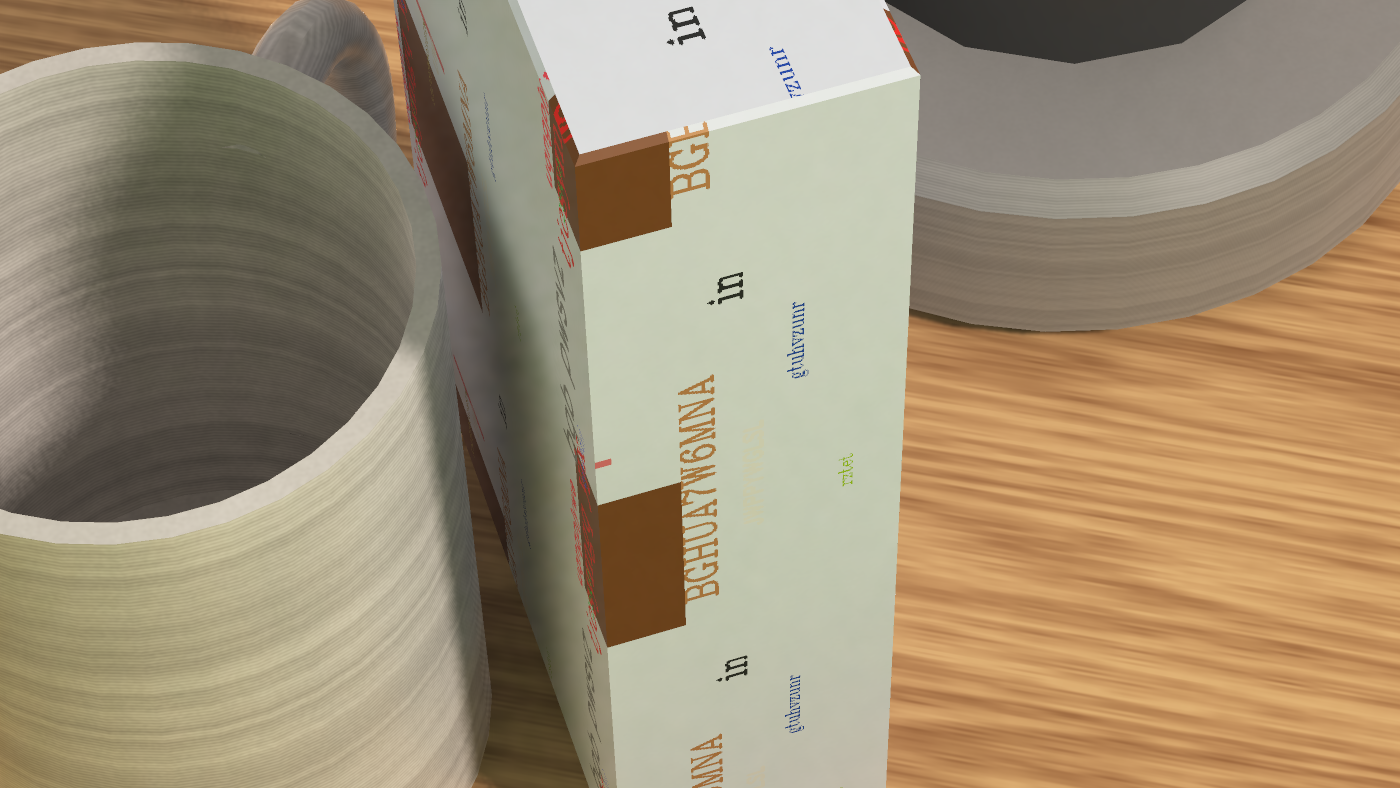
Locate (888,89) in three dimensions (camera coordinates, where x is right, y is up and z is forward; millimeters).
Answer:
(20, 32, 394)

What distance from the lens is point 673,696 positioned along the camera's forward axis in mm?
477

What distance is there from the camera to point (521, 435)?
48.8 cm

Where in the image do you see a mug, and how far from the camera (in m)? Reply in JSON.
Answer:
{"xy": [199, 378], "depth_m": 0.524}

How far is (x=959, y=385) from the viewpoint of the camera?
56.0 cm

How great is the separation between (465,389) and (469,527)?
0.048 m

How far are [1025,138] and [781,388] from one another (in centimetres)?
12.3

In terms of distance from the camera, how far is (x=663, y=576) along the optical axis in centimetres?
45.4

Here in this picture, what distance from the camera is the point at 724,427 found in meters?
0.433

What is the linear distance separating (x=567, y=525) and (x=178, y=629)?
5.3 centimetres

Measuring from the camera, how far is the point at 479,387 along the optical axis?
0.519m

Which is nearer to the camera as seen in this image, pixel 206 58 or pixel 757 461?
pixel 757 461

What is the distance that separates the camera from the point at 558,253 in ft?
1.358

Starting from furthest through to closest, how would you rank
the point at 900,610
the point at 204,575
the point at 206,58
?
the point at 900,610 > the point at 206,58 > the point at 204,575

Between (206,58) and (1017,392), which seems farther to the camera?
(1017,392)

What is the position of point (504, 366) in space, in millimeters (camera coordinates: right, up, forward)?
(-25, 4, 486)

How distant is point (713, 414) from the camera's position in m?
0.430

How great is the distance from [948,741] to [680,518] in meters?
0.094
